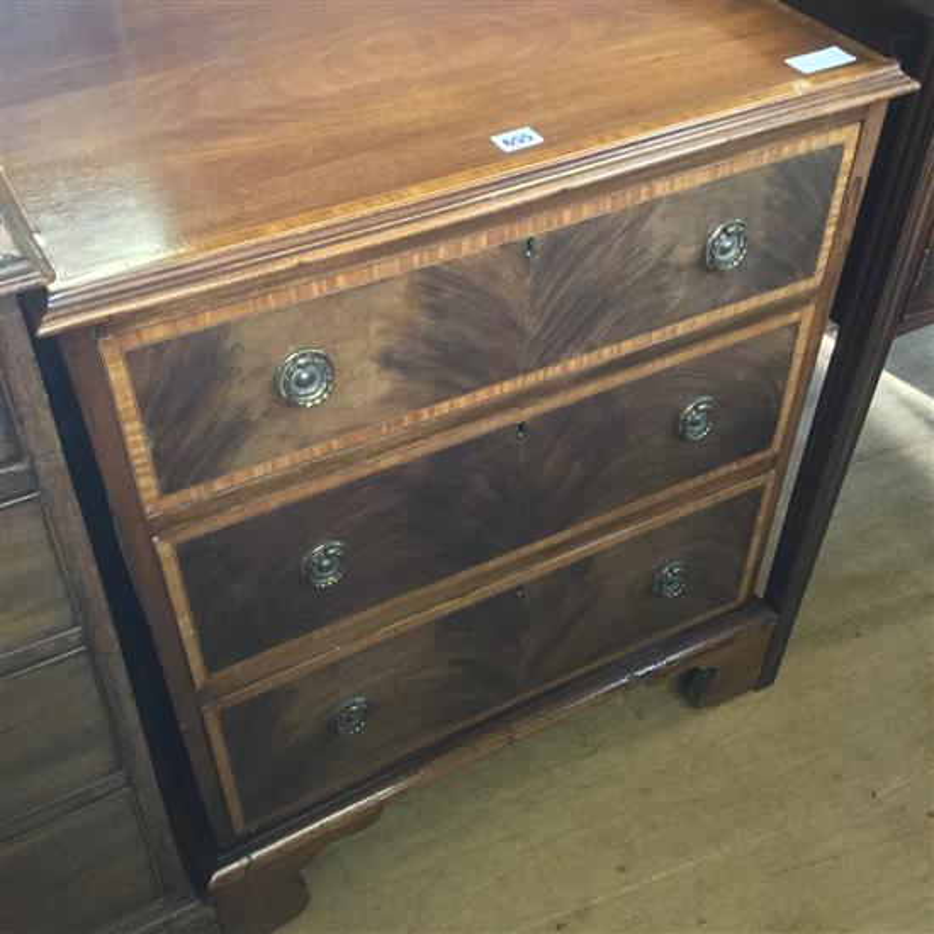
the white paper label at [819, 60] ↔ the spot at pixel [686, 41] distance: 0.4ft
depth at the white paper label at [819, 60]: 5.2ft
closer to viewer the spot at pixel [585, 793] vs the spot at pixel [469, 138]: The spot at pixel [469, 138]
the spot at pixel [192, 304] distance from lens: 4.6ft
